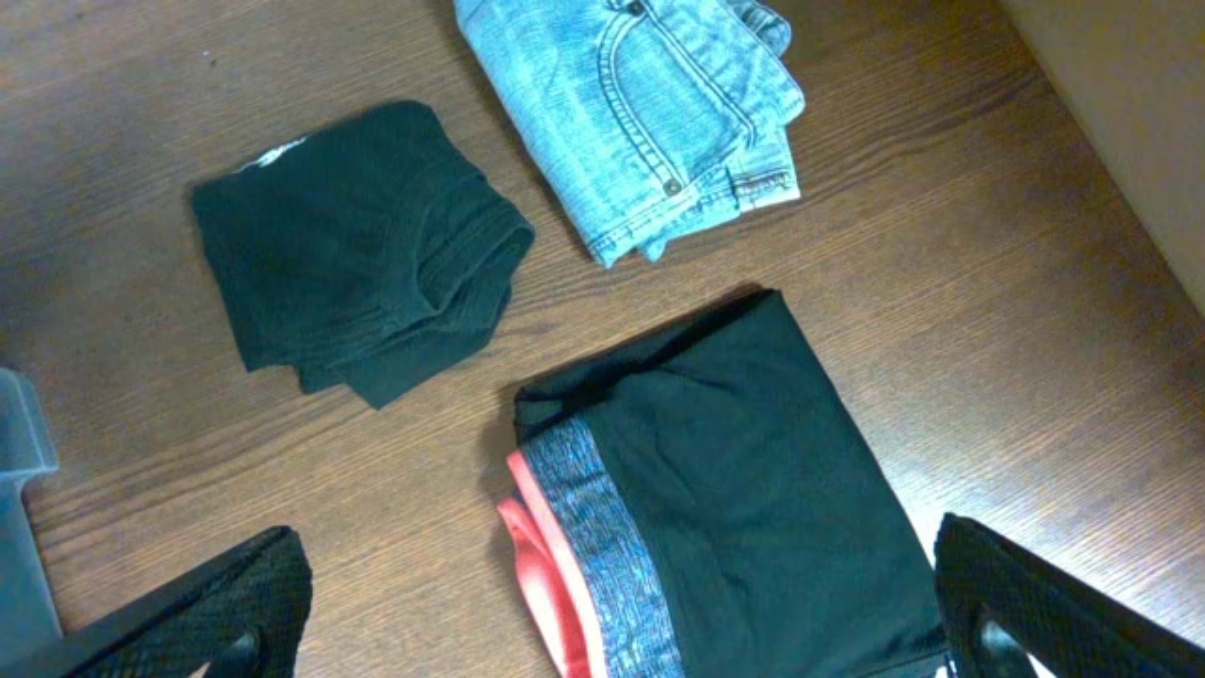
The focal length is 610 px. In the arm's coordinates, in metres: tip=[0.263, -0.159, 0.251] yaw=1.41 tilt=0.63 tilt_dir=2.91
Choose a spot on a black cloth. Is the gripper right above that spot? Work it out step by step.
Black cloth: pixel (366, 238)
Going straight down, the gripper lands at: (576, 490)
Offset right in the picture: about -0.118 m
Offset up in the picture: about 0.134 m
Picture right, in the arm's axes = (cos(yaw), sin(yaw)) = (cos(1.41), sin(1.41)) = (0.160, 0.987)
Picture up, in the arm's axes = (-sin(yaw), cos(yaw)) = (-0.987, 0.160)
Move = offset right * picture right + offset up * picture up = -0.118 * (0.160, 0.987) + 0.134 * (-0.987, 0.160) = (-0.151, -0.095) m
Goal = tip + move = (0.263, -0.159) + (-0.151, -0.095) = (0.112, -0.254) m
Length of the move = sqrt((-0.151)^2 + (-0.095)^2) = 0.178 m
Lined up (within 0.02 m)? 0.178 >= 0.02, so no
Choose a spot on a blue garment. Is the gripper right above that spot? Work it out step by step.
Blue garment: pixel (650, 95)
Going straight down, the gripper lands at: (576, 490)
Offset right in the picture: about 0.039 m
Offset up in the picture: about 0.220 m
Picture right, in the arm's axes = (cos(yaw), sin(yaw)) = (cos(1.41), sin(1.41)) = (0.160, 0.987)
Picture up, in the arm's axes = (-sin(yaw), cos(yaw)) = (-0.987, 0.160)
Move = offset right * picture right + offset up * picture up = 0.039 * (0.160, 0.987) + 0.220 * (-0.987, 0.160) = (-0.211, 0.074) m
Goal = tip + move = (0.263, -0.159) + (-0.211, 0.074) = (0.052, -0.085) m
Length of the move = sqrt((-0.211)^2 + 0.074^2) = 0.224 m
Lined up (within 0.02 m)? 0.224 >= 0.02, so no
